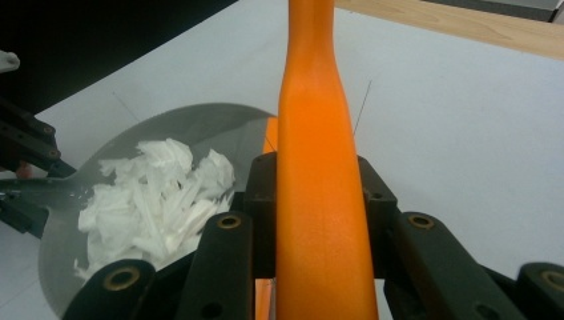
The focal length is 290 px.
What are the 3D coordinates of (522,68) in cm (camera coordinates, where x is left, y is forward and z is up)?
(-21.5, 25.6, 8.2)

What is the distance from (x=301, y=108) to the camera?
9.1 cm

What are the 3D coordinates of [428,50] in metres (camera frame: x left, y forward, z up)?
(-0.153, 0.297, 0.114)

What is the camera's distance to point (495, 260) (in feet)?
0.541

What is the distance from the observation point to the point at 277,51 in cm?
34.8

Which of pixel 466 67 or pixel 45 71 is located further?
pixel 45 71

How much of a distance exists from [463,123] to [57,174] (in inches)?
12.67

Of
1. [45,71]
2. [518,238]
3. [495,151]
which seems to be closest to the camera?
[518,238]

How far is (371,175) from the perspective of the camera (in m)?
0.090

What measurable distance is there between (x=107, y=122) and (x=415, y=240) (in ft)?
1.154

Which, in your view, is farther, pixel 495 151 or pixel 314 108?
pixel 495 151

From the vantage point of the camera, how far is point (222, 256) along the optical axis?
6.1cm

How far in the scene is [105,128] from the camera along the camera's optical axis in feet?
1.043

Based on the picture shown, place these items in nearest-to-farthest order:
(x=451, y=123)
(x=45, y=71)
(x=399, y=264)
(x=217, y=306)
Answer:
(x=217, y=306), (x=399, y=264), (x=451, y=123), (x=45, y=71)

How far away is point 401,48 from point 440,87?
0.072 meters

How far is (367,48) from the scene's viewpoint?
1.041ft

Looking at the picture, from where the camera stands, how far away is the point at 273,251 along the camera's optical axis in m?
0.080

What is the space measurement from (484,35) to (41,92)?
55.5 centimetres

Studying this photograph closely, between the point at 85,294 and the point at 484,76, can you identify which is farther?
the point at 484,76

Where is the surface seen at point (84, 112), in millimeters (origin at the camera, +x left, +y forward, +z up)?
(236, 345, 58)

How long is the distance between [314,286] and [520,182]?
0.652ft

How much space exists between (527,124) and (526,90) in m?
0.042

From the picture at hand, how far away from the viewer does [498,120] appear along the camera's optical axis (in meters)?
0.226
